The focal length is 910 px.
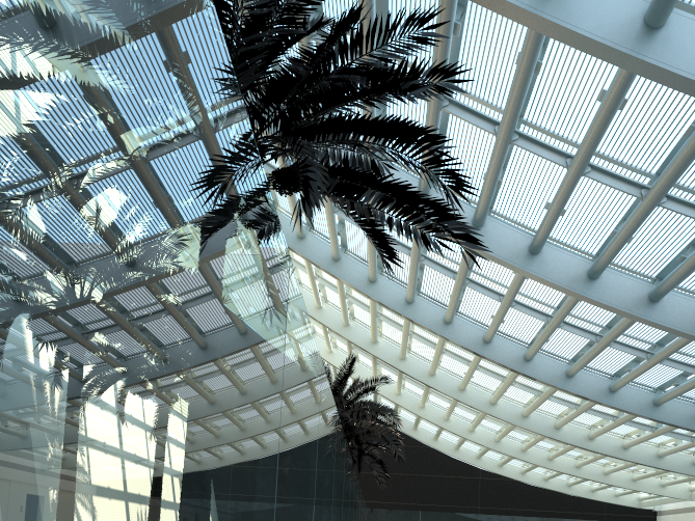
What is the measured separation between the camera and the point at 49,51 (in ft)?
4.94

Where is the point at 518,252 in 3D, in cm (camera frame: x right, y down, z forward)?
(261, -9, 1434)

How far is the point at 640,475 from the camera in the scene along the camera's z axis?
97.9 feet

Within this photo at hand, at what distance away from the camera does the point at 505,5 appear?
8.75 meters

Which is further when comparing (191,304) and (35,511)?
(191,304)

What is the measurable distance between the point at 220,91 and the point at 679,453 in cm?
2484

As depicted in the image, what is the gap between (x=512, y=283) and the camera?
16027 mm

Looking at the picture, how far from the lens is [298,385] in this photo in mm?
5731

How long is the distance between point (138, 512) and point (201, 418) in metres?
0.70

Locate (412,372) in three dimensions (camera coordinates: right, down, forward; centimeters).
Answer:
(189, 319, 2610)

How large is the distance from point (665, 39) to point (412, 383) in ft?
70.4

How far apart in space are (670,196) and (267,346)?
330 inches

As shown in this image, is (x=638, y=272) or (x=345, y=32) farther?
(x=638, y=272)

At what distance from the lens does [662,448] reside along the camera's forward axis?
25237 mm

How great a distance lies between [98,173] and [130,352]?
409 mm

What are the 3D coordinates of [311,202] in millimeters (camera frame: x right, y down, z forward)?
(-289, -435, 7293)

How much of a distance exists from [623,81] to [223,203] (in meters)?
7.21

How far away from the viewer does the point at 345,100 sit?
310 inches

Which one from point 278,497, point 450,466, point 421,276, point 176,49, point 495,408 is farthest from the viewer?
point 450,466

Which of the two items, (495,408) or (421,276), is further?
(495,408)

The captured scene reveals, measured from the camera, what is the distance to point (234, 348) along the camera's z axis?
328cm

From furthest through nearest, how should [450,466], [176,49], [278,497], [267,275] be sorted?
[450,466] → [278,497] → [267,275] → [176,49]

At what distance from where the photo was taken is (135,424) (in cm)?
198
